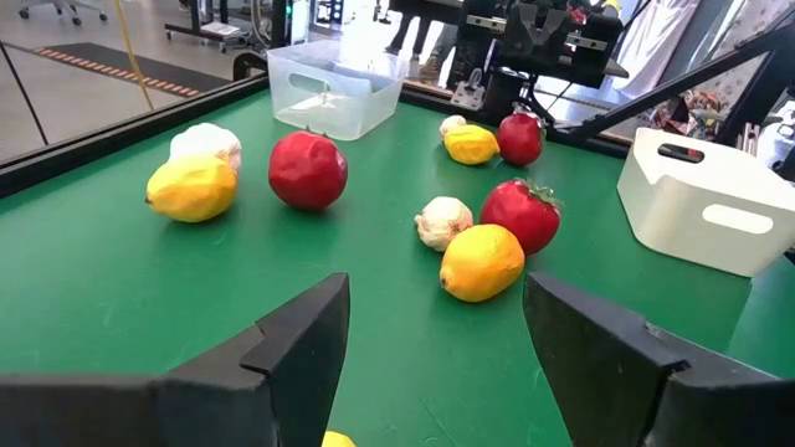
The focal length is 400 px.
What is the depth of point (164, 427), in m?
0.04
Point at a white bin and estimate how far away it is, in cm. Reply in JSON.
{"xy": [711, 206], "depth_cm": 38.2}
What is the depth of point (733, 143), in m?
0.63
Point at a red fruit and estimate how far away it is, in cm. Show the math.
Position in the image: (307, 171)
Edge pixels: (269, 159), (345, 182)
Size in pixels = √((345 - 269)² + (182 - 159)²) = 79 px
True size ≈ 6.6 cm
Depth = focal length × true size / size in pixels = 400 × 6.6 / 79 = 33.4 cm
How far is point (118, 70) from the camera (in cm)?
274.2
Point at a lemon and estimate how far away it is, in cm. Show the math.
Position in the image: (485, 255)
Edge pixels: (442, 287), (516, 238)
Size in pixels = √((516 - 442)² + (287 - 238)²) = 89 px
True size ≈ 6.9 cm
Depth = focal length × true size / size in pixels = 400 × 6.9 / 89 = 31.0 cm
